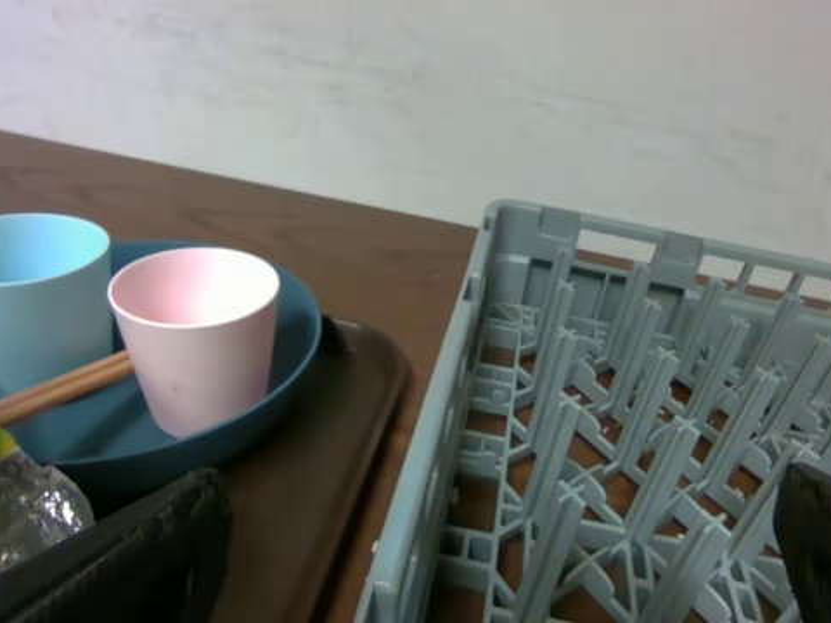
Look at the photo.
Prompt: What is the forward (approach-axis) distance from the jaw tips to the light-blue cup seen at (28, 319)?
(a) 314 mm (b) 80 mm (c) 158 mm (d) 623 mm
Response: c

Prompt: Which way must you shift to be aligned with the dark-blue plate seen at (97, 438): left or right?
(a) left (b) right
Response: a

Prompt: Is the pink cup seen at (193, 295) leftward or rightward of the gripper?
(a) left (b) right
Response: a

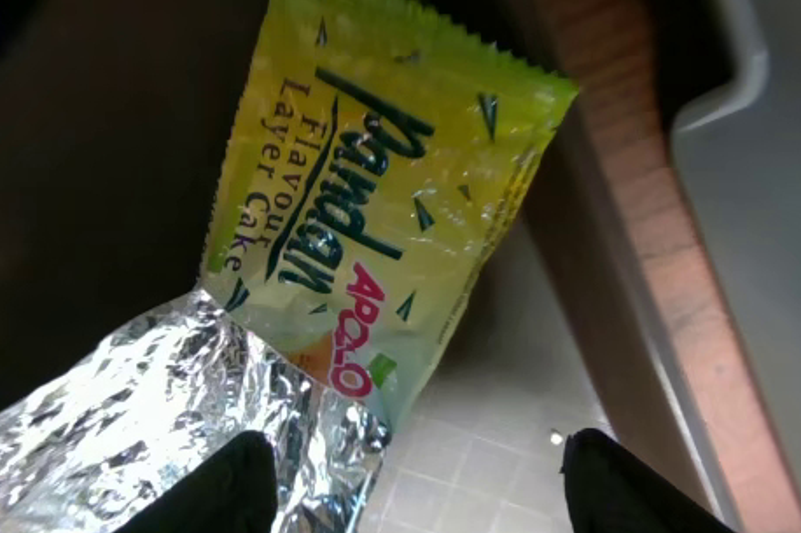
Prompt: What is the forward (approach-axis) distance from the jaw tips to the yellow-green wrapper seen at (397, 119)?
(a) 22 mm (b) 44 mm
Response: a

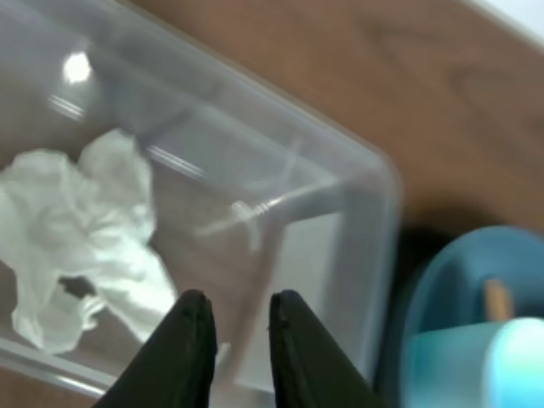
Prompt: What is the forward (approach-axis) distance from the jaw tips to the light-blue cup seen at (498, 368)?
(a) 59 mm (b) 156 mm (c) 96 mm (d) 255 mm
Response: c

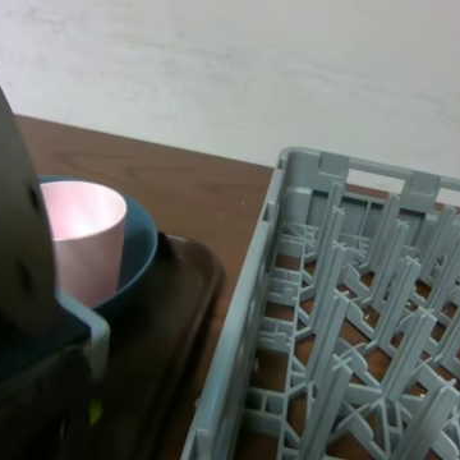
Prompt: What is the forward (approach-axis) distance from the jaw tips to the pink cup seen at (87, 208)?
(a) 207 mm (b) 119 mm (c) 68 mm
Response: a

